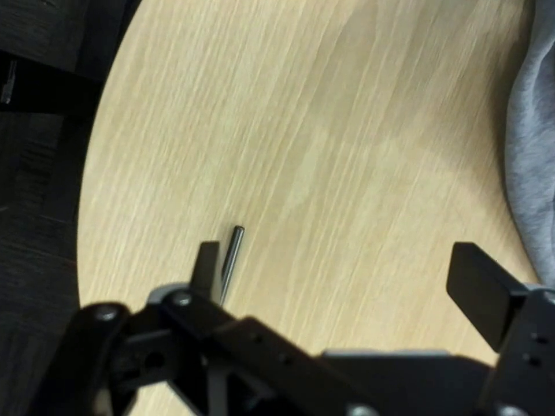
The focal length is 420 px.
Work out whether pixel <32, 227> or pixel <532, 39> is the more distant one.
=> It's pixel <32, 227>.
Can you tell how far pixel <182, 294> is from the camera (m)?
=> Its depth is about 0.11m.
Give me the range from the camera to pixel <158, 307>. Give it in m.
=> Maybe 0.11m.
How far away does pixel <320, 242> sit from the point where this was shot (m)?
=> Close to 0.38m.
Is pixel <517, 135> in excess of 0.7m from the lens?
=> no
